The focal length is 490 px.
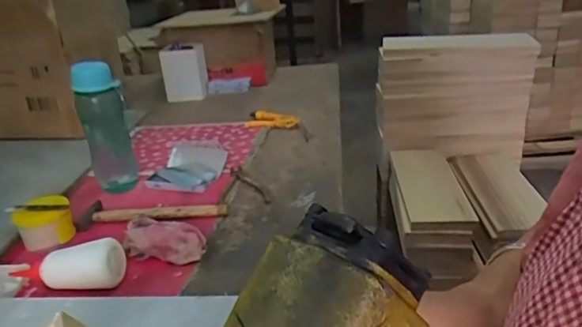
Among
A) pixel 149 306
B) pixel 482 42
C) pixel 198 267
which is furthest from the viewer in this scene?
pixel 482 42

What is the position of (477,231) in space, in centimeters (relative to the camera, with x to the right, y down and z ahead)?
(27.9, 10.1, 73.6)

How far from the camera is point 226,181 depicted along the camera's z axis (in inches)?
36.33

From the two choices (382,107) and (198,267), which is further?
(382,107)

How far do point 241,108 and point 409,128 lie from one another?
2.149ft

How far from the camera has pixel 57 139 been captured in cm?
119.6

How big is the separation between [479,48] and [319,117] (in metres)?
0.459

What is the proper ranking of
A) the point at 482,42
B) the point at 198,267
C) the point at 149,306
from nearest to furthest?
the point at 149,306, the point at 198,267, the point at 482,42

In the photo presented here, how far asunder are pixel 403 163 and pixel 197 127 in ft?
1.721

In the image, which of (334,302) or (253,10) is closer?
(334,302)

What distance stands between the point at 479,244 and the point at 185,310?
44.1cm

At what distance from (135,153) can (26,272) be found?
39.6cm

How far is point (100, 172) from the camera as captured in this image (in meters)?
0.983

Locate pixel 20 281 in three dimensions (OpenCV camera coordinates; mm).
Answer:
(-379, 165, 687)

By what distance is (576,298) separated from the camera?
186 millimetres

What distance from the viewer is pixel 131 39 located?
251.8 centimetres

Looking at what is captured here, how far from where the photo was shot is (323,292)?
0.576 feet

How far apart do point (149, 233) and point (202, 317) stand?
0.188 m

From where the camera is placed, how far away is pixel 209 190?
0.897 meters

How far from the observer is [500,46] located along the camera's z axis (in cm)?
90.9

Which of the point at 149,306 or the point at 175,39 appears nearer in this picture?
the point at 149,306

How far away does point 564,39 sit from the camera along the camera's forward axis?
2171 mm

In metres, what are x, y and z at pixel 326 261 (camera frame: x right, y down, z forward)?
(0.013, 0.036, 0.182)
